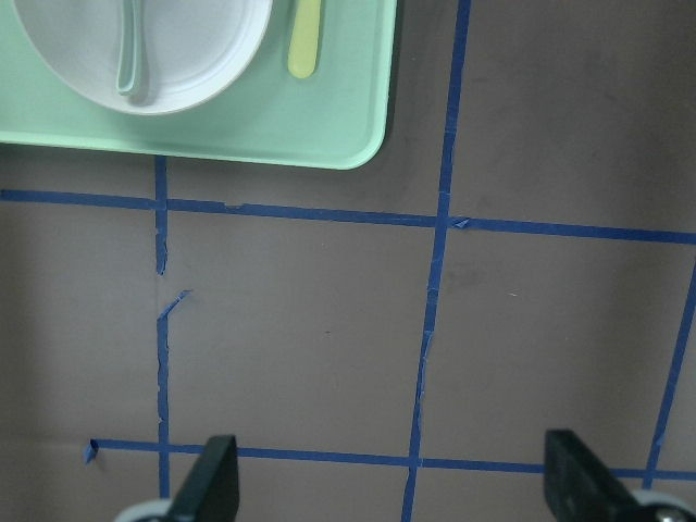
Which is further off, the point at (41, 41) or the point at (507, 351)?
point at (507, 351)
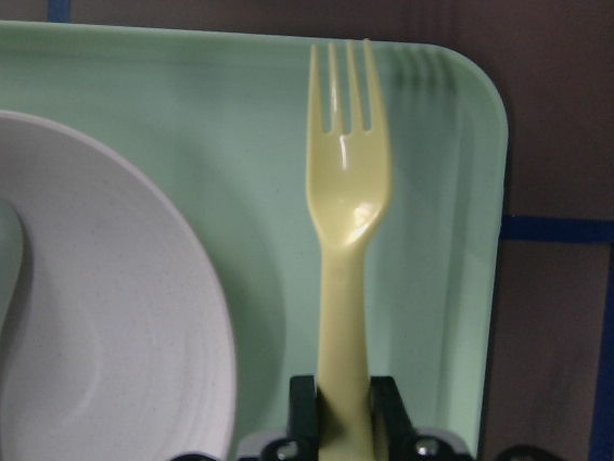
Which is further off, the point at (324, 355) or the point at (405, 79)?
point at (405, 79)
